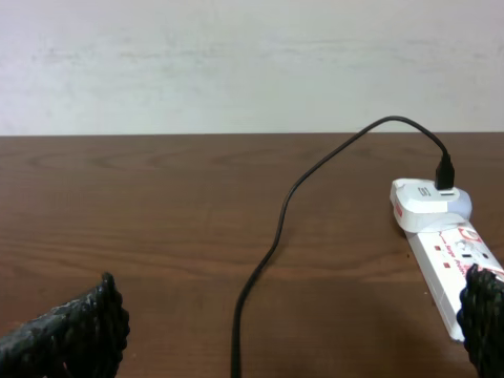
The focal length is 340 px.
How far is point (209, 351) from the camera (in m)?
0.257
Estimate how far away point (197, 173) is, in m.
0.496
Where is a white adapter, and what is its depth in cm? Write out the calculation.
Position in the image: (432, 211)
Edge pixels: (419, 264), (479, 237)
Size in pixels = √((479 − 419)² + (264 − 237)²) = 66 px
Physical size ≈ 6.2 cm
Distance = focal length × physical size / size in pixels = 340 × 6.2 / 66 = 31.9 cm
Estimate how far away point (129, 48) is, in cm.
54.8
